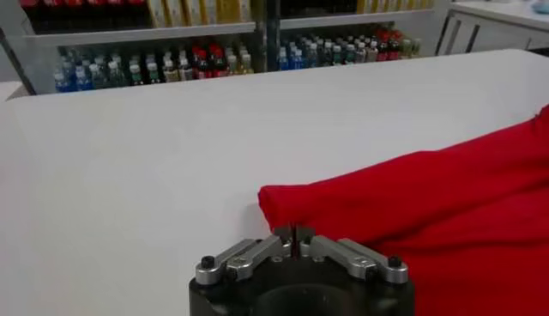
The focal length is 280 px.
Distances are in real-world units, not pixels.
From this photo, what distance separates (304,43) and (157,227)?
4.635 ft

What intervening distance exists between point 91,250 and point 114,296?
6.1cm

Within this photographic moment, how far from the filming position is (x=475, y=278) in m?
0.246

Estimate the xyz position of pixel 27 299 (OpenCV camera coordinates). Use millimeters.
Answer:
(-206, 114, 235)

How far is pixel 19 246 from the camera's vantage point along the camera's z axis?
27.4 cm

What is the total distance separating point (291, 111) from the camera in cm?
48.2

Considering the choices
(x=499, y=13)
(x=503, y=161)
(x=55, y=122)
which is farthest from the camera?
(x=499, y=13)

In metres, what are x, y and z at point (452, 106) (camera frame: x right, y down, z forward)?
(0.318, -0.099, 0.503)

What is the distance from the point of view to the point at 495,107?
50.2 centimetres

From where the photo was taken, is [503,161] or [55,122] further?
[55,122]

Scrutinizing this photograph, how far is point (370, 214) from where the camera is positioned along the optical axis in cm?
29.2

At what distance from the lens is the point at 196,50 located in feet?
4.351

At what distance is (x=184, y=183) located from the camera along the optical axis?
34.4cm

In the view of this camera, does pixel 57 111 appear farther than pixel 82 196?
Yes

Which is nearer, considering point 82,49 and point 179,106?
point 179,106

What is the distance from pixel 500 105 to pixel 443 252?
0.395m

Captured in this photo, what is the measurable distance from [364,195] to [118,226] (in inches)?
10.29

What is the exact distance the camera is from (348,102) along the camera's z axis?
509 mm

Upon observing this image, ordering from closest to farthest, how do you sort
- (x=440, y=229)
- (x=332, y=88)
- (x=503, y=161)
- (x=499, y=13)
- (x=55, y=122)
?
(x=440, y=229), (x=503, y=161), (x=55, y=122), (x=332, y=88), (x=499, y=13)

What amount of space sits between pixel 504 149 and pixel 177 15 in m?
1.214

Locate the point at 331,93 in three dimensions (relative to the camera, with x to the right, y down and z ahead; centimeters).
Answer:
(10.8, -13.2, 53.9)

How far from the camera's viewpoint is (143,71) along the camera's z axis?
1.303m

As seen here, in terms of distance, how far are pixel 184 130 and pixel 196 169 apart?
9.7cm
